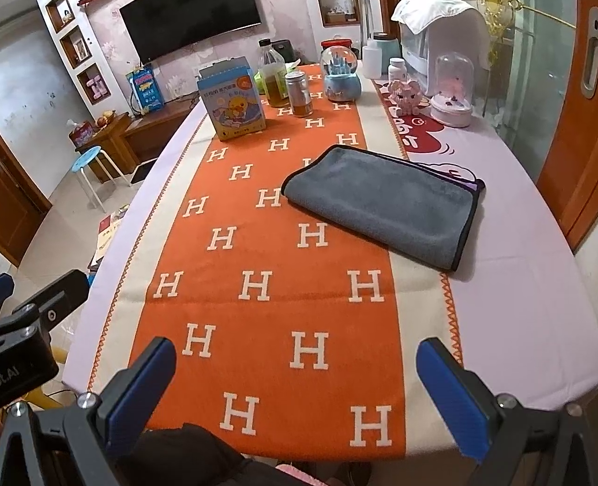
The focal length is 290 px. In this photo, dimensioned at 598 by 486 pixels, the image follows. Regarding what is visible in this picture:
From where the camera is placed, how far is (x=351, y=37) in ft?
5.649

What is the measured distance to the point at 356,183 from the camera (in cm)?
46.5

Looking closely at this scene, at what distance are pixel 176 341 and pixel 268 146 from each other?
1.456ft

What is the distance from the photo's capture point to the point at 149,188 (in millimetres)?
615

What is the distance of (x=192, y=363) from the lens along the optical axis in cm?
33.0

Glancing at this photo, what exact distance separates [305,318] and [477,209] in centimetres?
32.7

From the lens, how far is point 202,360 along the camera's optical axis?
1.084ft

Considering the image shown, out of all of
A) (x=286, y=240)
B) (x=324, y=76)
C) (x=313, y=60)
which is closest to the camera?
(x=286, y=240)

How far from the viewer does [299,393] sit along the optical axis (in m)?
0.287

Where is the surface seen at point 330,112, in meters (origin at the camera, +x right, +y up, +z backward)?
(0.080, 0.330, -0.667)

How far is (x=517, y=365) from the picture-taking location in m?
0.246

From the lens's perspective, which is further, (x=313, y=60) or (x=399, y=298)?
(x=313, y=60)

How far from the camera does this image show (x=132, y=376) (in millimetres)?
79

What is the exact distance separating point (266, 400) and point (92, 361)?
309mm

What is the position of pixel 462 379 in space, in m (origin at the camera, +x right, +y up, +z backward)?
(0.056, -0.046, -0.078)

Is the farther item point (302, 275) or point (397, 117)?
point (397, 117)

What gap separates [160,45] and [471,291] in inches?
104.59

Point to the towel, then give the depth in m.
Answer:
(382, 205), 0.424 m
